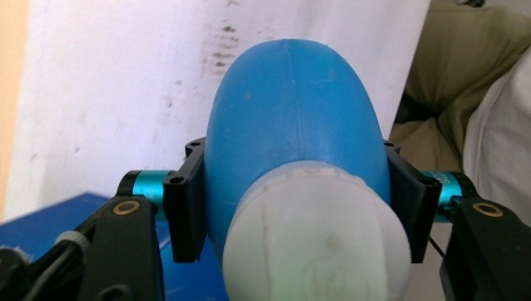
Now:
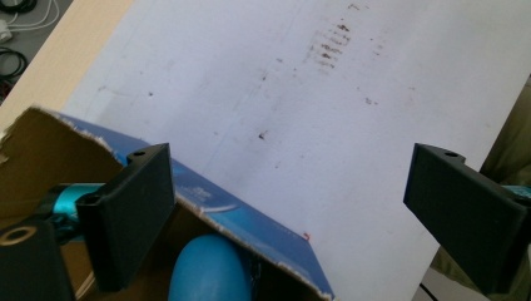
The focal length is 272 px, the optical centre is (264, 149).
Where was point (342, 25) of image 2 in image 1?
[227, 27]
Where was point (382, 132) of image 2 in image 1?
hidden
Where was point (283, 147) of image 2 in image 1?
hidden
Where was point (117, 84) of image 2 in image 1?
[44, 149]
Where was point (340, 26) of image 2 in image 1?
[225, 29]
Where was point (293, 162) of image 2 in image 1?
hidden
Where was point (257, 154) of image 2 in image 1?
hidden
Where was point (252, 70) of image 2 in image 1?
[157, 100]
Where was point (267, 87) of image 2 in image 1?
[176, 112]
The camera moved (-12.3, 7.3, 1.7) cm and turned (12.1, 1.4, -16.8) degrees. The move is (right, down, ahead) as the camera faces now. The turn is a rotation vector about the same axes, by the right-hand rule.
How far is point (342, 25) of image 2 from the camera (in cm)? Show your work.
Match in image 1: (227, 27)
Lens distortion: small
Corrected for the turn = (227, 27) rotated by (-12.1, -1.4, 16.8) degrees = (249, 84)
Shift in x = 249 − 342 = -93 px
Pixels from centre = 249 − 264 = -15 px
Depth = (focal length × move right − pixels from centre × move ahead) ÷ shift = (272 × (-12.3) − (-15) × 1.7) ÷ (-93) = (-3345.6 − (-25.5)) ÷ (-93) = -3320.1 ÷ (-93) = 35.7 cm
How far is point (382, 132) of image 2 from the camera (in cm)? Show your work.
Match in image 1: hidden, so can't triangulate
Depth by eye ≈ 33.7 cm
